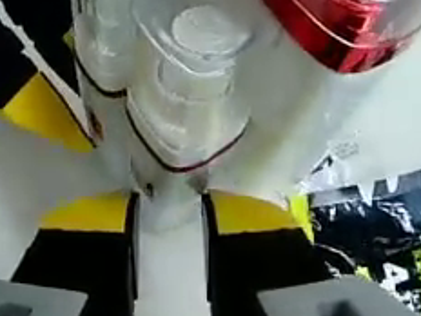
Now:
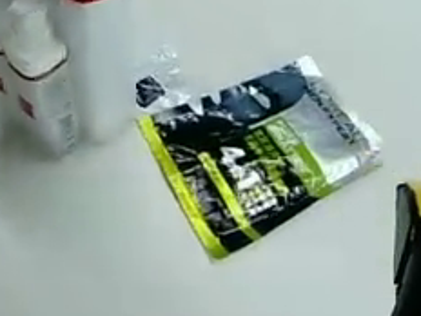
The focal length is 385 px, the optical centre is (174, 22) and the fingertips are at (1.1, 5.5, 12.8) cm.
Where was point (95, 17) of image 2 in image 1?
[337, 99]
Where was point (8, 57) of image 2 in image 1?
[131, 110]
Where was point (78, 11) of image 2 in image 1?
[308, 75]
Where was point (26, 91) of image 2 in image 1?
[155, 179]
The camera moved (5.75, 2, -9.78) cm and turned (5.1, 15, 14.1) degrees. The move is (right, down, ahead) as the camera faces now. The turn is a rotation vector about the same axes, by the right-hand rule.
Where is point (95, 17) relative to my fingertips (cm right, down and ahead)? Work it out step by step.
Same point in image 1: (337, 99)
Lens distortion: noticeable, but triangulation still works here
Without the rotation = (337, 99) rotated by (-5.1, -15, -14.1) degrees = (247, 100)
Disparity in x = 247 - 95 = 152 px
Pixels from centre = 247 - 174 = 73 px
Depth = (focal length * move right - pixels from centre * move ahead) / disparity = (385 * 5.75 - 73 * (-9.78)) / 152 = (2213.75 - (-713.94)) / 152 = 2927.69 / 152 = 19.3 cm
Right of the camera = (x - centre x) * depth / focal length = (95 - 174) * 19.3 / 385 = -4.0 cm
Down from the camera = (y - centre y) * depth / focal length = (17 - 22) * 19.3 / 385 = -0.3 cm
From the fingertips = (right, down, depth) - fingertips = (-4.0, -0.3, 19.3) - (1.1, 5.5, 12.8) = (-5.1, -5.8, 6.5) cm
Would the fingertips close on that exact spot? no
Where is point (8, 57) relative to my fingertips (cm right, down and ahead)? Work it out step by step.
Same point in image 1: (131, 110)
Lens distortion: noticeable, but triangulation still works here
Without the rotation = (131, 110) rotated by (-5.1, -15, -14.1) degrees = (52, 175)
Disparity in y = 175 - 57 = 118 px
Pixels from centre = 175 - 22 = 153 px
Depth = (focal length * move down - pixels from centre * move ahead) / disparity = (385 * 2 - 153 * (-9.78)) / 118 = (770 - (-1496.34)) / 118 = 2266.34 / 118 = 19.2 cm
Right of the camera ≈ -8.9 cm
Down from the camera ≈ 1.9 cm
From the fingertips = (right, down, depth) - fingertips = (-8.9, 1.9, 19.2) - (1.1, 5.5, 12.8) = (-10.0, -3.6, 6.4) cm
Would the fingertips close on that exact spot? no
